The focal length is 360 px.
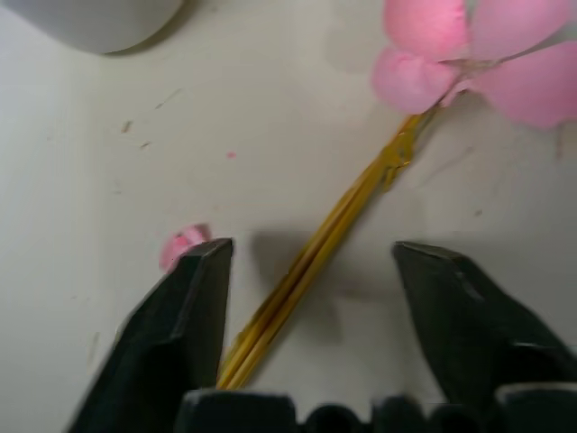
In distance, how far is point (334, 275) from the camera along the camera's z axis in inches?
4.30

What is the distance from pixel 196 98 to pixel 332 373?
10.3 cm

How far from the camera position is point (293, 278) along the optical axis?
10.7 centimetres

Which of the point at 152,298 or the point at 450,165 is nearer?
the point at 152,298

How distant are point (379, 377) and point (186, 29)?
137 mm

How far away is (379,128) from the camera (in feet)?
0.361

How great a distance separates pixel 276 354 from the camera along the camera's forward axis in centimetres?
10.9

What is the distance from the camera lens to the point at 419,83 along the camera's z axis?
0.102 metres

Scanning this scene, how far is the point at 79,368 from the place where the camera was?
121 mm

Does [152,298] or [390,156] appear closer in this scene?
[152,298]

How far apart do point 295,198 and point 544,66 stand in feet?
0.252

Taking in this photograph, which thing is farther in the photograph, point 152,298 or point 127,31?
point 127,31

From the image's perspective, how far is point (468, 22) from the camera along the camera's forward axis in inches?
3.90

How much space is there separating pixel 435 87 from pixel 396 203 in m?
0.035

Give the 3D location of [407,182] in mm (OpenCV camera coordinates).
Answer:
(38, -10, 109)

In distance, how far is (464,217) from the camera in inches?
4.15

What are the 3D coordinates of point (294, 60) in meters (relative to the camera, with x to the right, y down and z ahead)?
(0.004, -0.053, 0.121)
